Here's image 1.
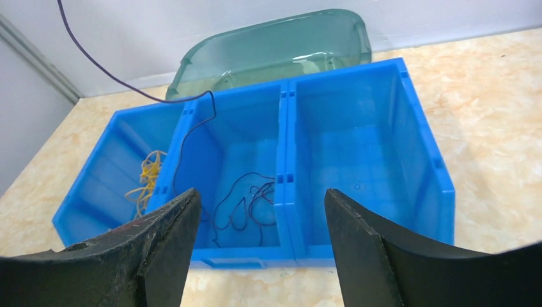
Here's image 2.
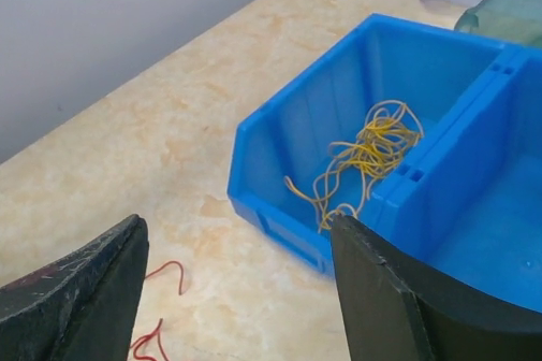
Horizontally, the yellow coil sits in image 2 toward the right.
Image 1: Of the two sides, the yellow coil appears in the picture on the left.
